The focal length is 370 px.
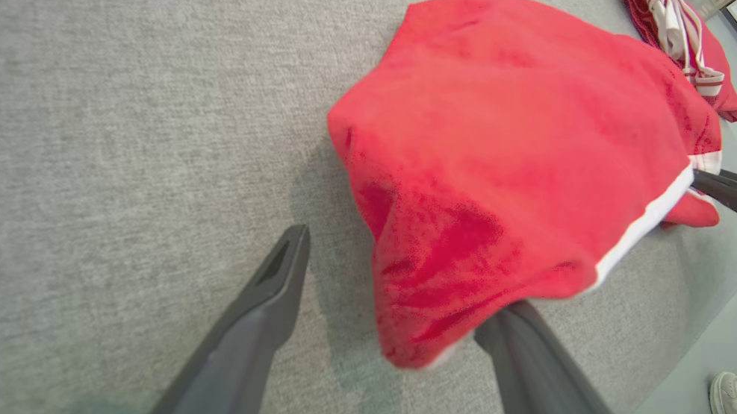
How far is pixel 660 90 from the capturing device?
0.647 ft

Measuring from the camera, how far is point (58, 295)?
85 millimetres

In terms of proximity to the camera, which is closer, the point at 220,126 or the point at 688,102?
the point at 220,126

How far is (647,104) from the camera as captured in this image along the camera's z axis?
0.169 metres

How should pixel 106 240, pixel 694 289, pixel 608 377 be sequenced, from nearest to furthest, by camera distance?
pixel 106 240, pixel 608 377, pixel 694 289

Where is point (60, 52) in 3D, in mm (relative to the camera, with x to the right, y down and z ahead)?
(-91, -46, 104)

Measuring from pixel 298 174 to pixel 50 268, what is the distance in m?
0.072

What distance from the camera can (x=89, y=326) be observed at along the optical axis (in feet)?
0.284

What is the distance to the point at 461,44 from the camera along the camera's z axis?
0.463 feet

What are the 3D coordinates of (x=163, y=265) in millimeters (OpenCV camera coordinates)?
(-56, 16, 98)

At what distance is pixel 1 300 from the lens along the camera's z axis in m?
0.080

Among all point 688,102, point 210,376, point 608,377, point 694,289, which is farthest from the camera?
point 694,289

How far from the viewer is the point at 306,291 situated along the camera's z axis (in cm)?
11.4

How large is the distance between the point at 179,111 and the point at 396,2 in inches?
4.95

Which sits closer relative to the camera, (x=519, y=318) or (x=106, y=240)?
(x=519, y=318)

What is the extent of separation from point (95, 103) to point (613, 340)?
245mm

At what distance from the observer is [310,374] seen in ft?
0.353

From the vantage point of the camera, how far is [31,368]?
0.258 ft

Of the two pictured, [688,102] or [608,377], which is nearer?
[608,377]

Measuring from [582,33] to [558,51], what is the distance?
32 mm

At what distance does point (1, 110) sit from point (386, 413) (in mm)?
142

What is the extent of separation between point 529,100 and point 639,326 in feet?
0.546

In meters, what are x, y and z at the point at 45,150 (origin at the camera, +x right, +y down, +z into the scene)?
(-0.086, -0.015, 0.094)
